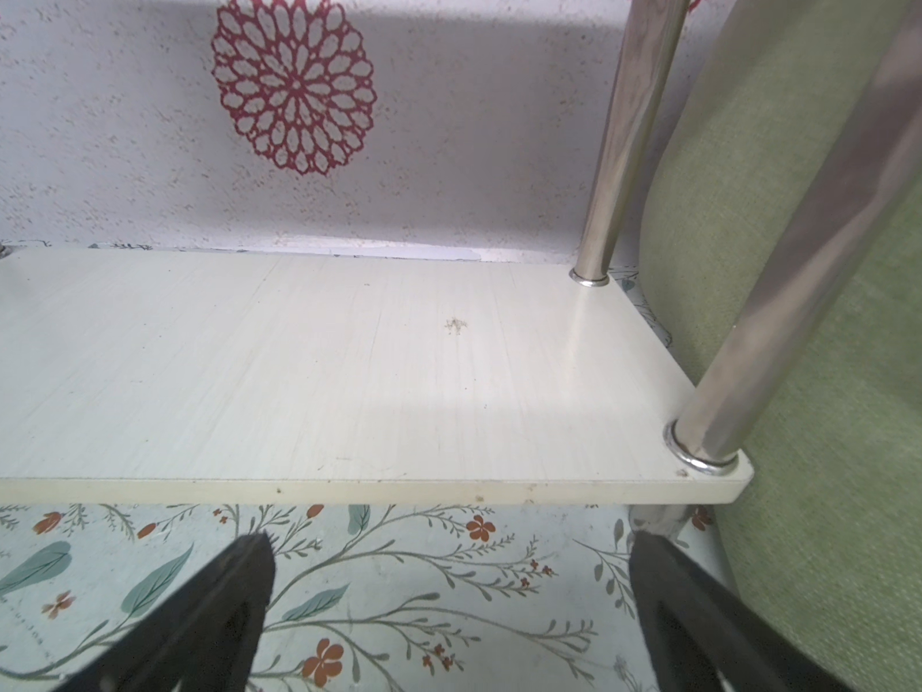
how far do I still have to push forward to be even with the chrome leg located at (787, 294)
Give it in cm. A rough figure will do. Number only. 6
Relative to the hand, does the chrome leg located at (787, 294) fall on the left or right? right
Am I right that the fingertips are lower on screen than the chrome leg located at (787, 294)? yes
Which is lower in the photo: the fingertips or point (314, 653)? point (314, 653)
